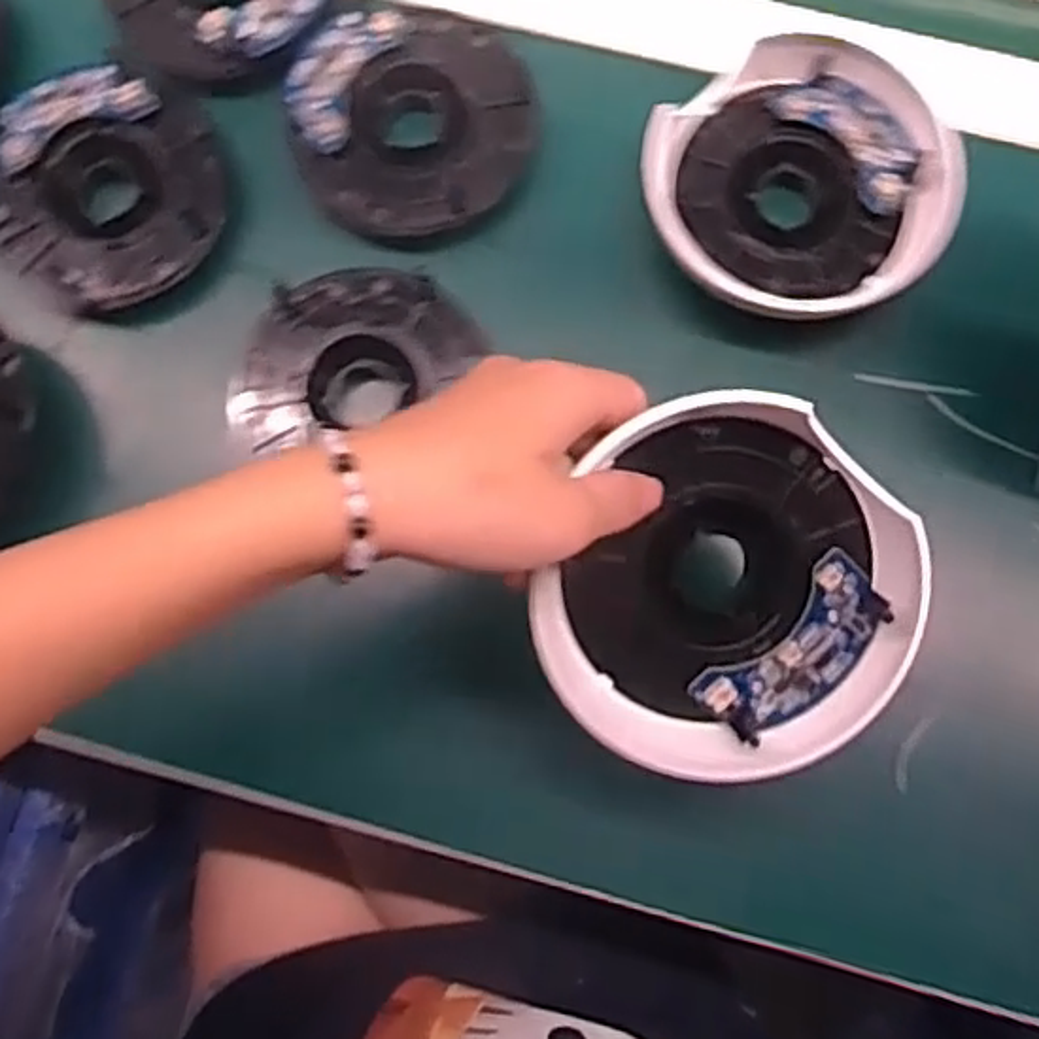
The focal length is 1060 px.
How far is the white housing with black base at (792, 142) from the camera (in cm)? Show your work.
Endpoints: (639, 176), (967, 176)
Real span ≈ 13.3 cm
Span in the image = 967 − 639 = 328 px
Distance = focal length × real span / span in the image = 1060 × 13.3 / 328 = 43.0 cm
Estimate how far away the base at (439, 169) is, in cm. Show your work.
Endpoints: (332, 221), (512, 49)
Real span ≈ 10.3 cm
Span in the image = √((512 − 332)² + (221 − 49)²) = 249 px
Distance = focal length × real span / span in the image = 1060 × 10.3 / 249 = 43.8 cm
